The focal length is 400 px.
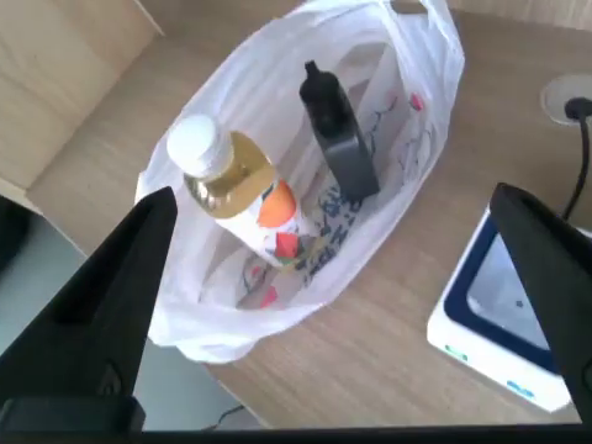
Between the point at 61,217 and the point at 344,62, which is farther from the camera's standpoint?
the point at 61,217

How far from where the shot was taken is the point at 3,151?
22.11 inches

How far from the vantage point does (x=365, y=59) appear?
1.455ft

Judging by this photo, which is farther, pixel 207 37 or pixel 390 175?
pixel 207 37

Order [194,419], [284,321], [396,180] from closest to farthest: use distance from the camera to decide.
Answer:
[284,321], [396,180], [194,419]

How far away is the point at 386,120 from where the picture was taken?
1.412ft

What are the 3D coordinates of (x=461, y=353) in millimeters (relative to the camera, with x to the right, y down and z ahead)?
(124, 98, 300)

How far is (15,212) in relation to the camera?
1.57m

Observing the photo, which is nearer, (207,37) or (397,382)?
(397,382)

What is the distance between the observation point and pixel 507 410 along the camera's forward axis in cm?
29.5

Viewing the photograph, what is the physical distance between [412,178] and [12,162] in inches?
21.95

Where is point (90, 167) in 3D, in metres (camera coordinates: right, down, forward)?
(-0.292, -0.078, 0.573)

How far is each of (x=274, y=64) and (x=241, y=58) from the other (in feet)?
0.11

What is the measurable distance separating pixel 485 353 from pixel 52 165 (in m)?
0.62

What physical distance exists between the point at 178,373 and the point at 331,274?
1.05 meters

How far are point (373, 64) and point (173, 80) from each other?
1.010ft

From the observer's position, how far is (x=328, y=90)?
1.010ft

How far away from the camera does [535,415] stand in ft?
0.95

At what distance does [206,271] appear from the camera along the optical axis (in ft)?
1.34

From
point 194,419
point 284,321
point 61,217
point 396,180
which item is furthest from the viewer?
point 194,419

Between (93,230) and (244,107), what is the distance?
0.29m

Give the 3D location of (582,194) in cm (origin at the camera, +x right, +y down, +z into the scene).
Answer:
(24.7, -2.4, 34.3)

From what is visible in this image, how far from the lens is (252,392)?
36.2 centimetres
